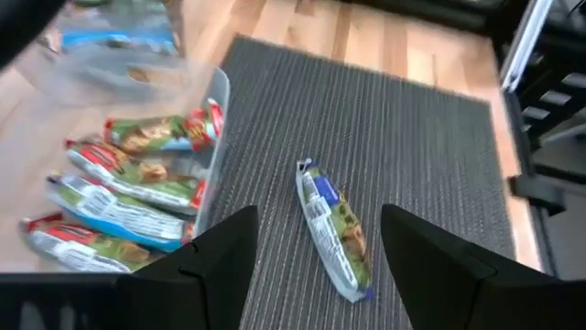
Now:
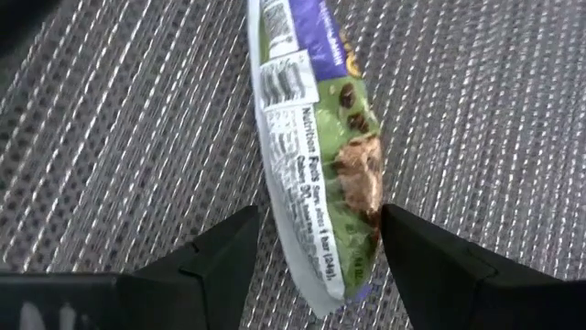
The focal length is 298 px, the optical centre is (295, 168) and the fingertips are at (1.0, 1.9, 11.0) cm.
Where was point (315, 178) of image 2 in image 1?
[337, 244]
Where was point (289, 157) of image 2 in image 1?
[325, 237]
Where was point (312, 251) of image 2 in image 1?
[342, 273]
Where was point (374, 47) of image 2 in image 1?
[351, 189]
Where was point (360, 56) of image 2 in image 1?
[345, 194]
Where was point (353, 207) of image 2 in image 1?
[355, 253]
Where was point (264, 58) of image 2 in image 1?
[307, 202]
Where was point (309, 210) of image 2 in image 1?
[338, 257]
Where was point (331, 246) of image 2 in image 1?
[349, 268]
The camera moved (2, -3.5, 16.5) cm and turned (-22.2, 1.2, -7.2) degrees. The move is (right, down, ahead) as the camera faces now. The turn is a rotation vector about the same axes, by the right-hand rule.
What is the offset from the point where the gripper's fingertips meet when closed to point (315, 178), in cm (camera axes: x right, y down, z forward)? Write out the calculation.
Same point in image 1: (337, 244)
Lens distortion: small
Corrected for the turn = (337, 244) rotated by (22.2, -1.2, 7.2) degrees = (327, 131)
Parallax in y = 131 - 178 = -47 px
Pixels from centre = 131 - 168 = -37 px
Depth = (focal length · move down - pixels from centre · move ahead) / parallax = (298 · (-3.5) - (-37) · 16.5) / (-47) = (-1043 - (-610.5)) / (-47) = -432.5 / (-47) = 9.2 cm
Right of the camera = (x - centre x) · depth / focal length = (315 - 295) · 9.2 / 298 = 0.6 cm
Down from the camera = (y - centre y) · depth / focal length = (178 - 168) · 9.2 / 298 = 0.3 cm
From the fingertips = (right, down, depth) - fingertips = (0.6, 0.3, 9.2) - (1.0, 1.9, 11.0) = (-0.4, -1.6, -1.8) cm
Between the fingers? no
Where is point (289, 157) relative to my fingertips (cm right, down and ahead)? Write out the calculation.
Same point in image 1: (325, 237)
Lens distortion: small, but the parallax is too slight for a reliable depth
Depth by eye ≈ 10.4 cm
Right of the camera = (x - centre x) · depth / focal length = (289 - 295) · 10.4 / 298 = -0.2 cm
Down from the camera = (y - centre y) · depth / focal length = (157 - 168) · 10.4 / 298 = -0.4 cm
From the fingertips = (right, down, depth) - fingertips = (-0.2, -0.4, 10.4) - (1.0, 1.9, 11.0) = (-1.2, -2.3, -0.6) cm
Between the fingers? no
